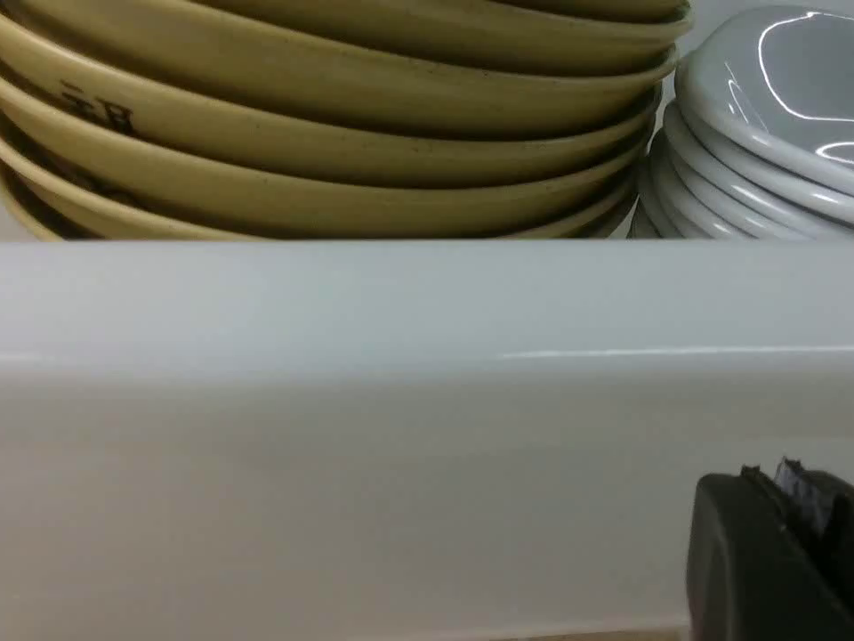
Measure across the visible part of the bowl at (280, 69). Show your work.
Physical size ≈ 13.4 cm
Opposite edges: (91, 47), (638, 100)
Size in pixels = √((638 - 91)² + (100 - 47)²) = 550 px
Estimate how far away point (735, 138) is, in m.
0.19
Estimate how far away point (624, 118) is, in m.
0.22
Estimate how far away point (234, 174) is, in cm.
17.8
